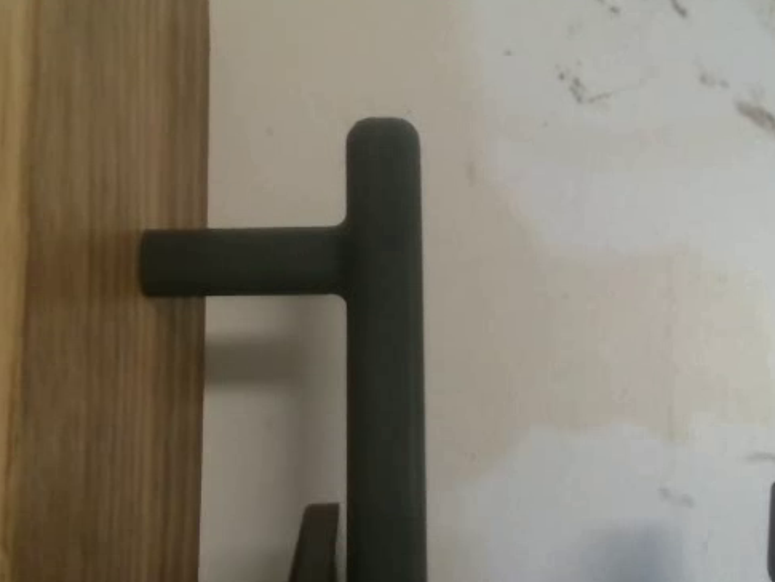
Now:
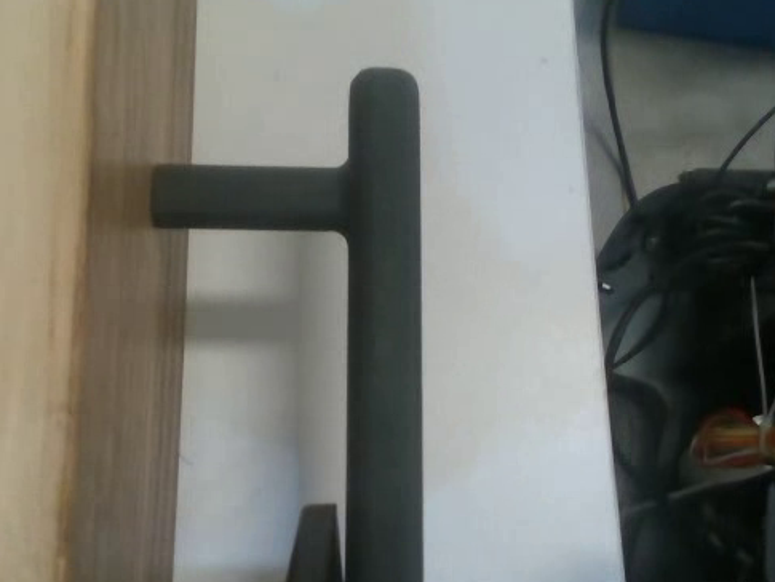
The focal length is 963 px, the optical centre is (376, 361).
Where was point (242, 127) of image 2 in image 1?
out of view
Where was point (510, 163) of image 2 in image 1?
out of view
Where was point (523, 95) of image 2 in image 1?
out of view
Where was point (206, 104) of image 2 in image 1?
out of view
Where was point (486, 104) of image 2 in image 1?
out of view
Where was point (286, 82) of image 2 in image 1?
out of view
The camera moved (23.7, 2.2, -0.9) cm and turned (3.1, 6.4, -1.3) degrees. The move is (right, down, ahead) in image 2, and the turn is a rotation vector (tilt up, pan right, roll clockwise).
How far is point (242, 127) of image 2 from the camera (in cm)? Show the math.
Match in image 1: out of view, so can't triangulate
Estimated depth: about 27.7 cm
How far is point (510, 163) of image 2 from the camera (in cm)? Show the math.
Match in image 1: out of view, so can't triangulate
Estimated depth: about 27.9 cm
